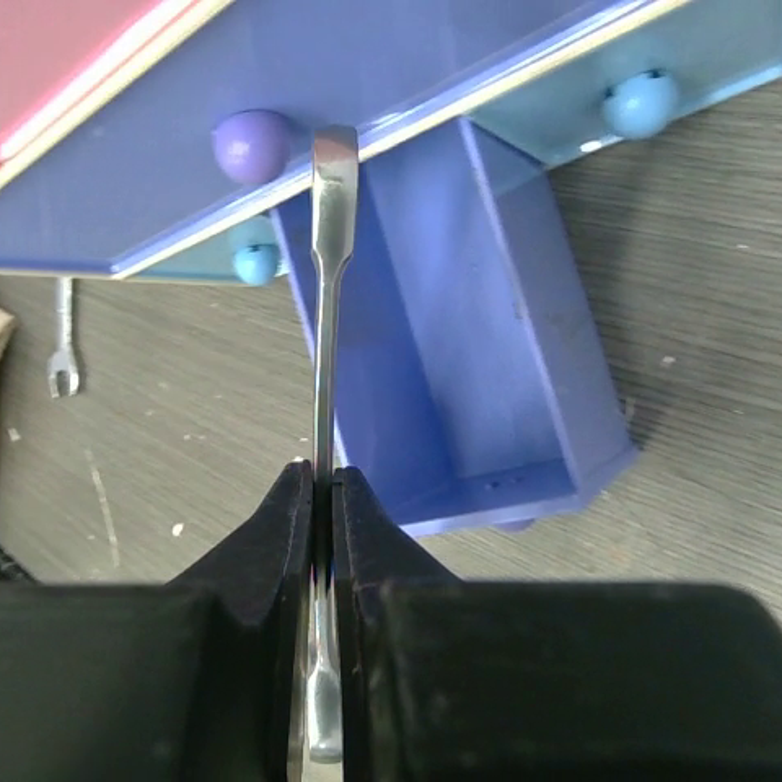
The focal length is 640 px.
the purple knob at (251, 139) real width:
0.7 inches.
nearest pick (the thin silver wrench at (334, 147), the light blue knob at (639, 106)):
The thin silver wrench.
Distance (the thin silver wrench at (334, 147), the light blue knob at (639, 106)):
4.5 inches.
